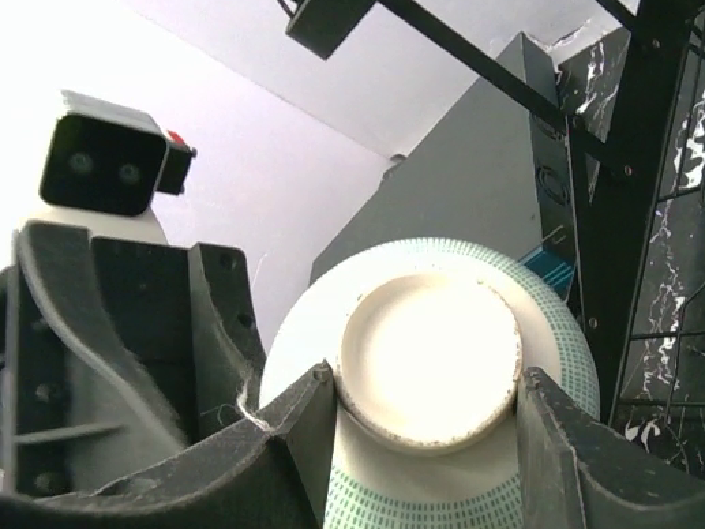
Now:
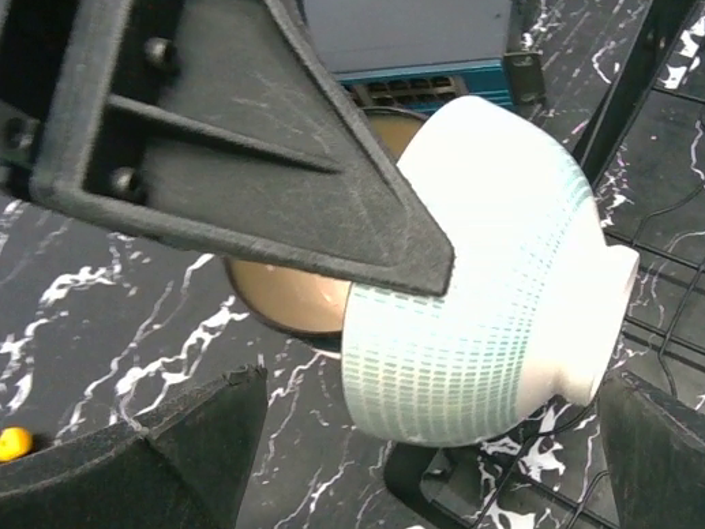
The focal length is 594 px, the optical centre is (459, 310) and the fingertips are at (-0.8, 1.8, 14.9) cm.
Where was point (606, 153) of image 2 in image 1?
[628, 272]
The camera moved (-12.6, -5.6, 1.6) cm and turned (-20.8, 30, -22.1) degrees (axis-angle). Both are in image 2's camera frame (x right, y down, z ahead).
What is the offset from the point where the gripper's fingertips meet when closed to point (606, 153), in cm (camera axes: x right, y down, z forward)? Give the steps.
Match in image 1: (628, 272)
Lens distortion: small
Corrected for the turn = (628, 272) rotated by (20.8, -30, 22.1) degrees = (362, 54)
Parallax in x = 362 - 606 = -244 px
Pixels from centre = 362 - 459 = -97 px
Depth = (focal length * move right - pixels from centre * move ahead) / parallax = (594 * (-12.6) - (-97) * 1.6) / (-244) = (-7484.4 - (-155.2)) / (-244) = -7329.2 / (-244) = 30.0 cm
Right of the camera = (x - centre x) * depth / focal length = (606 - 459) * 30.0 / 594 = 7.4 cm
Down from the camera = (y - centre y) * depth / focal length = (153 - 310) * 30.0 / 594 = -7.9 cm
From the fingertips = (right, down, depth) - fingertips = (7.4, -7.9, 30.0) - (-0.8, 1.8, 14.9) = (8.2, -9.7, 15.1) cm
Between the fingers? no
